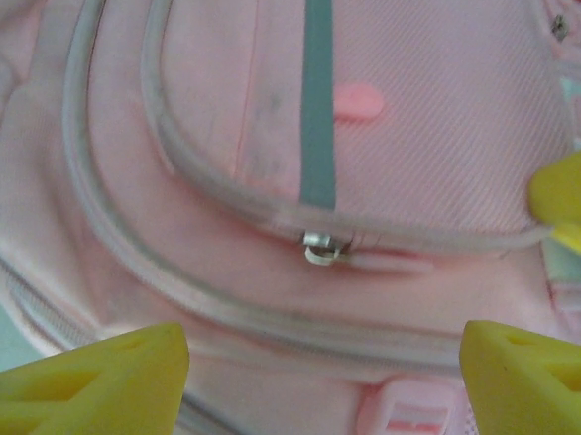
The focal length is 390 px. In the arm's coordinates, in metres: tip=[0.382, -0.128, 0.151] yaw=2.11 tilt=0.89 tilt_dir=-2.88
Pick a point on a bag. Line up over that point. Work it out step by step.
Bag: pixel (140, 222)
Spot straight below the gripper: (297, 344)
Error right in the picture ≈ -0.049 m
Error up in the picture ≈ 0.034 m
Picture right, in the arm's axes = (cos(yaw), sin(yaw)) = (cos(2.11), sin(2.11)) = (-0.513, 0.858)
Picture up, in the arm's axes = (-sin(yaw), cos(yaw)) = (-0.858, -0.513)
Move = error right × picture right + error up × picture up = -0.049 × (-0.513, 0.858) + 0.034 × (-0.858, -0.513) = (-0.004, -0.059) m
Goal = tip + move = (0.382, -0.128) + (-0.004, -0.059) = (0.378, -0.187) m
Length of the move = √((-0.004)² + (-0.059)²) = 0.059 m
Already lined up (within 0.02 m)? 0.059 ≥ 0.02, so no
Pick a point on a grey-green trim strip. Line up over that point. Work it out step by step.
Grey-green trim strip: pixel (318, 60)
Spot straight below the gripper: (297, 344)
Error right in the picture ≈ 0.003 m
Error up in the picture ≈ 0.095 m
Picture right, in the arm's axes = (cos(yaw), sin(yaw)) = (cos(2.11), sin(2.11)) = (-0.513, 0.858)
Picture up, in the arm's axes = (-sin(yaw), cos(yaw)) = (-0.858, -0.513)
Move = error right × picture right + error up × picture up = 0.003 × (-0.513, 0.858) + 0.095 × (-0.858, -0.513) = (-0.083, -0.046) m
Goal = tip + move = (0.382, -0.128) + (-0.083, -0.046) = (0.299, -0.174) m
Length of the move = √((-0.083)² + (-0.046)²) = 0.095 m
Already lined up (within 0.02 m)? 0.095 ≥ 0.02, so no
